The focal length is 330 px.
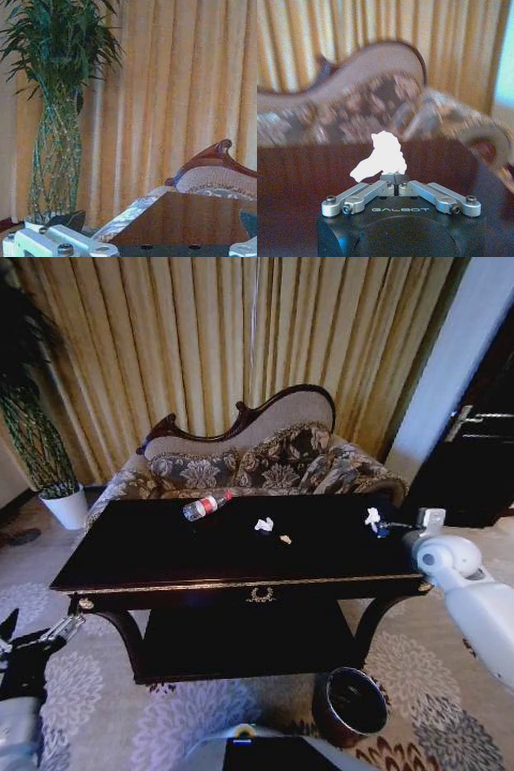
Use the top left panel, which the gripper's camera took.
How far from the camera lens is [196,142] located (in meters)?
2.451

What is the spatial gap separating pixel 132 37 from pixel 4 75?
107.5 cm

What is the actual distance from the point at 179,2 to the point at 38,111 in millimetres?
1416

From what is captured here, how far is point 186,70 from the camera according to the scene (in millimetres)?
2471

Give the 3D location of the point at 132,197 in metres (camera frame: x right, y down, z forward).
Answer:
(0.037, 0.553, 2.603)

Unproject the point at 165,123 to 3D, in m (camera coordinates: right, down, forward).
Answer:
(0.287, -0.037, 2.537)

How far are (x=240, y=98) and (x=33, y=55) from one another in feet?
4.707

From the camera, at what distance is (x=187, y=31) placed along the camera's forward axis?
246.7 cm

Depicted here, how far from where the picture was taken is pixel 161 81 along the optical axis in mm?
2528

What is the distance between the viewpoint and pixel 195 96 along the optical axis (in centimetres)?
245.7

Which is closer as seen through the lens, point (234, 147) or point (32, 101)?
point (234, 147)

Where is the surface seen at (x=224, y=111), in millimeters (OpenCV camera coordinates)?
(706, -127, 2383)

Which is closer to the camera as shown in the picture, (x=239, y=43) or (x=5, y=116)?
(x=239, y=43)

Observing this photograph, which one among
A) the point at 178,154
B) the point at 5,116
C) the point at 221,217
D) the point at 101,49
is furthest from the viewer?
the point at 5,116

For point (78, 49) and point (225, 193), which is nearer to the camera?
point (225, 193)

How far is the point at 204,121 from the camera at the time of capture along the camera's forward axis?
2.412m

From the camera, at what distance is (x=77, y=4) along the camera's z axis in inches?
84.39

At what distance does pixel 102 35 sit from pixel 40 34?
0.358 meters

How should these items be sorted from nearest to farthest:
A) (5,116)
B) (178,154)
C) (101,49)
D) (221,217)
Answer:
(221,217), (101,49), (178,154), (5,116)

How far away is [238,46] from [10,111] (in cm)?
191.3

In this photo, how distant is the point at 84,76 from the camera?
190.7 cm

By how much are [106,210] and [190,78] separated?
124.4 centimetres

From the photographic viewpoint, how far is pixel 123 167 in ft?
8.535
